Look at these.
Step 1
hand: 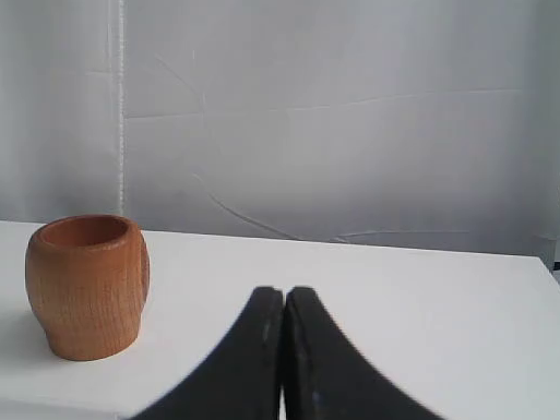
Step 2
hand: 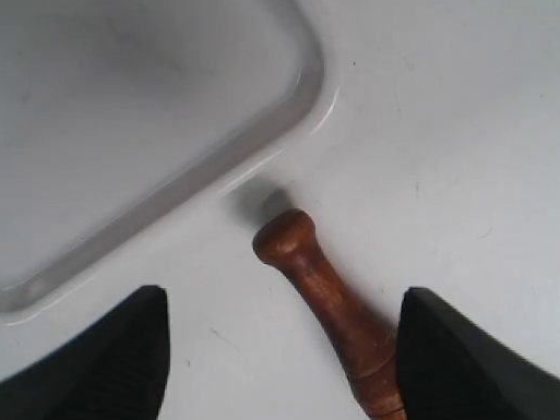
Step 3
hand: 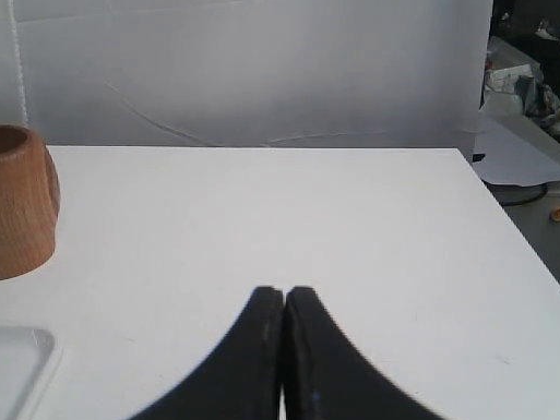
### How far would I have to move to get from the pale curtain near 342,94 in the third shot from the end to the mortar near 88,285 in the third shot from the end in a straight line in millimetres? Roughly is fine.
~462 mm

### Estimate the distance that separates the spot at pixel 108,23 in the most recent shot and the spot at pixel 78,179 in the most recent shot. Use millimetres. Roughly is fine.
~248 mm

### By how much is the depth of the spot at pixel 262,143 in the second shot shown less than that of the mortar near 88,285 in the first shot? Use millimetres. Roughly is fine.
242 mm

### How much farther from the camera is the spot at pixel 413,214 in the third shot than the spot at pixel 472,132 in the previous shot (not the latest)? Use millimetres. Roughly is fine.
363 mm

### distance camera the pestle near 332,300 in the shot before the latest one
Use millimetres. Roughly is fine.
~199 mm

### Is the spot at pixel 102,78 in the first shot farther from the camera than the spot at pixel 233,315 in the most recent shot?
yes

